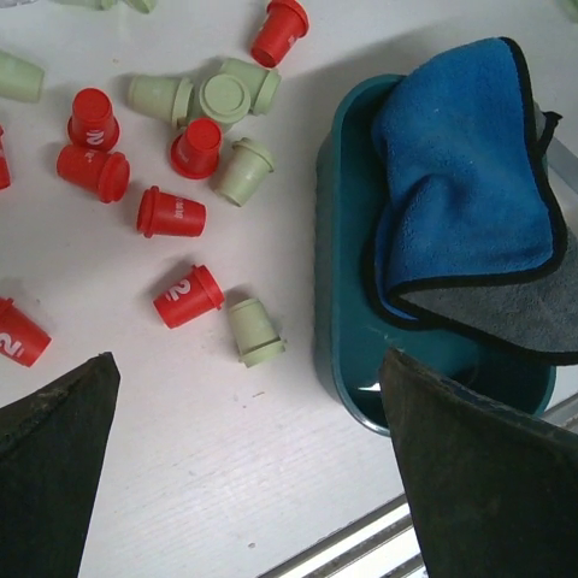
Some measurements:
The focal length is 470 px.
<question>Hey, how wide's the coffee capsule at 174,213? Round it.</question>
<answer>Approximately 3cm.</answer>
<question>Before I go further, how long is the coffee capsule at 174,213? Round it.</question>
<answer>Roughly 5cm at its longest.</answer>
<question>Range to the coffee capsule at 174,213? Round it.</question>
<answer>Roughly 32cm.</answer>
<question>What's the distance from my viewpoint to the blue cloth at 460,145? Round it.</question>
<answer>Depth: 31cm.</answer>
